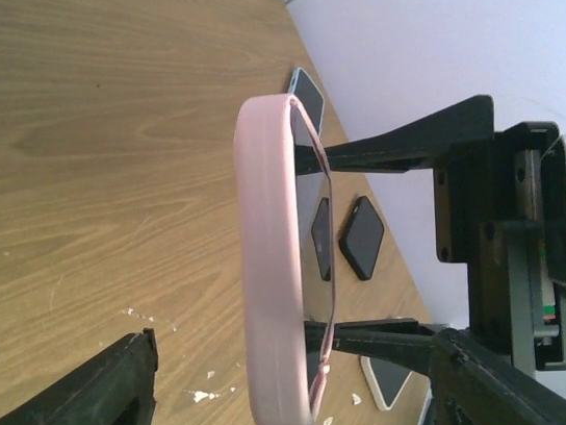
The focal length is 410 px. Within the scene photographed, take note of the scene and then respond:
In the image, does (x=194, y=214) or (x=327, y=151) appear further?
(x=194, y=214)

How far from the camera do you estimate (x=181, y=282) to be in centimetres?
33.6

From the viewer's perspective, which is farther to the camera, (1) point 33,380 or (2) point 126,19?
(2) point 126,19

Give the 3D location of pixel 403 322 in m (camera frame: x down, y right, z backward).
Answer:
(0.055, 0.060, -0.202)

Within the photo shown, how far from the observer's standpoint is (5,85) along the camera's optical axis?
0.277 m

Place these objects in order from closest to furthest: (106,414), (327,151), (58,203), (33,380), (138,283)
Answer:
(106,414) → (327,151) → (33,380) → (58,203) → (138,283)

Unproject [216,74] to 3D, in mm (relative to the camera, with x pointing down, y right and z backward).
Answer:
(-163, -78, -481)

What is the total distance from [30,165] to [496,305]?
0.286 metres

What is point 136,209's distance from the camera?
0.326 m

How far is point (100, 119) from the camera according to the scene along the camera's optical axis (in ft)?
1.080

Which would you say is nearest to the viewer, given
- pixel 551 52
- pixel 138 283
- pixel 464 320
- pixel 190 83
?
pixel 138 283

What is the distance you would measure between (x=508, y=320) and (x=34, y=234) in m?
0.266

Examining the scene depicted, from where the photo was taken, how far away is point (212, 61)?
48.3cm

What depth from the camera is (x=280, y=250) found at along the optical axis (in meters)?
0.081

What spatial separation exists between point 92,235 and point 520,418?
0.941ft

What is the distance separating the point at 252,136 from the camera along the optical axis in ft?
0.282

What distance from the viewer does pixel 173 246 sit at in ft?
1.123

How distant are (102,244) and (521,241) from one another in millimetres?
260

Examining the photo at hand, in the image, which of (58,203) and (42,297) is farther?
(58,203)

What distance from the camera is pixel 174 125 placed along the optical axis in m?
0.395

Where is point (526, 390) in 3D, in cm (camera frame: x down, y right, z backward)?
(2.8, 3.8, -6.3)

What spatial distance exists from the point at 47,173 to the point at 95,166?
37 millimetres

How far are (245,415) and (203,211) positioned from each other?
7.08 inches
